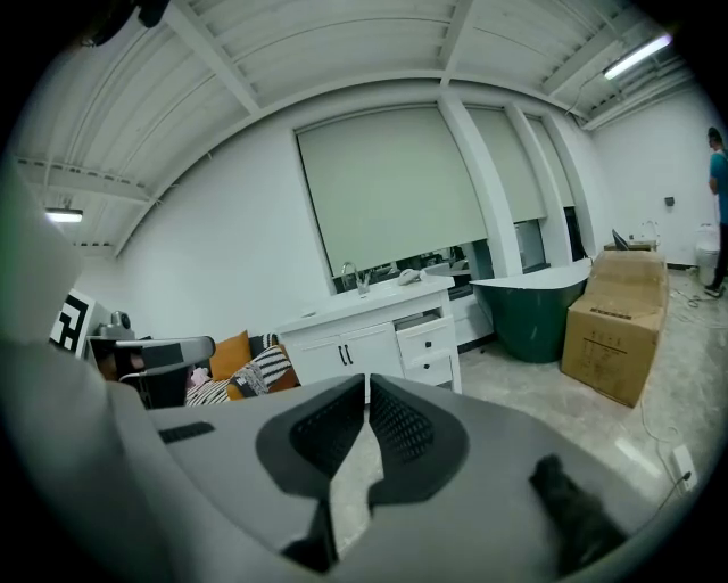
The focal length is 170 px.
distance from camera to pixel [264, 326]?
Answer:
I'd estimate 1.45 meters.
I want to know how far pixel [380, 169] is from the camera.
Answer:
Estimated at 1.44 meters.
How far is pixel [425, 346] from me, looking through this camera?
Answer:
The depth is 0.81 meters.
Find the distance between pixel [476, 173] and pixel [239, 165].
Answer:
Roughly 2.38 meters.
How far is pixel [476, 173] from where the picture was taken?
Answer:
The camera is 1.33 meters from pixel [476, 173].
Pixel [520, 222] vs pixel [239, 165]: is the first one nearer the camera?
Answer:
Nope
